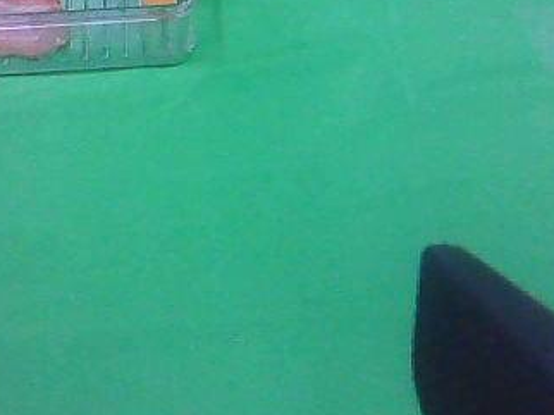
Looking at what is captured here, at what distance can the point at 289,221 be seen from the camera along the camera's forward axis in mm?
407

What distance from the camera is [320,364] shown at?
1.222 ft

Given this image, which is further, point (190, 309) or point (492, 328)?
point (190, 309)

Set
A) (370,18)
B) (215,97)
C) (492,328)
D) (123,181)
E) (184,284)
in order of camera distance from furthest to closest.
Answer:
(370,18) → (215,97) → (123,181) → (184,284) → (492,328)

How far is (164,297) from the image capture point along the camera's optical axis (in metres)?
0.38

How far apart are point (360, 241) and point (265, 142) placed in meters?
0.07

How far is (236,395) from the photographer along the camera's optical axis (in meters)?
0.36

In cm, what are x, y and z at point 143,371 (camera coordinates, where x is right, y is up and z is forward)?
(-5.6, -6.8, 36.7)

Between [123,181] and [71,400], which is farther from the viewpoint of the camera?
[123,181]

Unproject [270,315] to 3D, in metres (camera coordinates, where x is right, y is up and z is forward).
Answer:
(-0.003, -0.046, 0.382)

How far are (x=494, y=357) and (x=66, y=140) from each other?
0.35 metres

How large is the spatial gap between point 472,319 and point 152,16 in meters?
0.34

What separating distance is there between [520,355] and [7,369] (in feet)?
1.01

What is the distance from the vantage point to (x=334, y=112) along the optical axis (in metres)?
0.44

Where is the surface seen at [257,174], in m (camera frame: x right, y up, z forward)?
(-0.009, 0.016, 0.419)

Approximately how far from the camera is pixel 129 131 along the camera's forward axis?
16.89 inches

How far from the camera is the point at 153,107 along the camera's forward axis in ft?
1.44

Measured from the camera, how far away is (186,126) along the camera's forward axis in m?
0.43

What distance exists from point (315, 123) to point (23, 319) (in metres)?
0.17

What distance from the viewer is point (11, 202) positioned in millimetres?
405

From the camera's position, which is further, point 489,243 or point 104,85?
point 104,85

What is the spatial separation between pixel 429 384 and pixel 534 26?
0.39 meters

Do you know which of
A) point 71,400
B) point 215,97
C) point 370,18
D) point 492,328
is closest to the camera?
point 492,328
